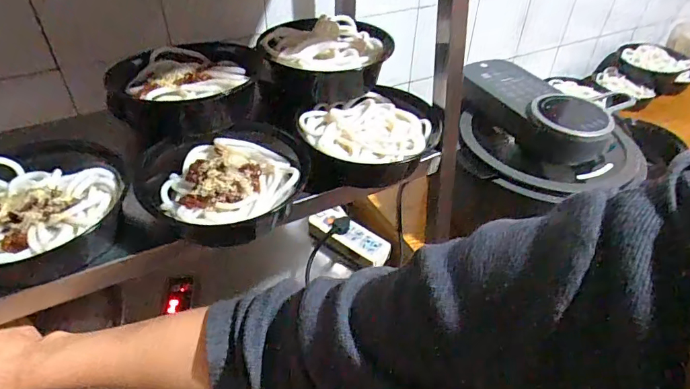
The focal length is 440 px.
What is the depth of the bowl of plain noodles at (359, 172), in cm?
52.0
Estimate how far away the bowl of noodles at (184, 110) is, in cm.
51.3
